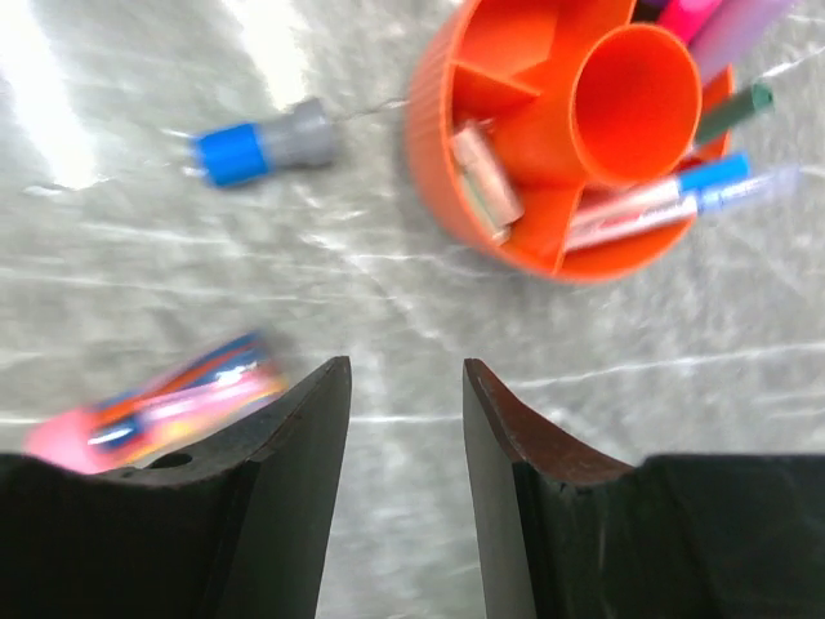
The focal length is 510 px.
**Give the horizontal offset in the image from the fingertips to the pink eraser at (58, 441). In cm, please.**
Left by 17.0 cm.

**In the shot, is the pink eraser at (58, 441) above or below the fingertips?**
Below.

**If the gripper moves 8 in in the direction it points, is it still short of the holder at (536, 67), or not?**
No.

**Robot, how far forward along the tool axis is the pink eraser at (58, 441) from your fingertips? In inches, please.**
0.9 in.

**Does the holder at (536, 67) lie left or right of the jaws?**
Right.

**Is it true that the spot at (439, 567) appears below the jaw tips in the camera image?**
Yes.

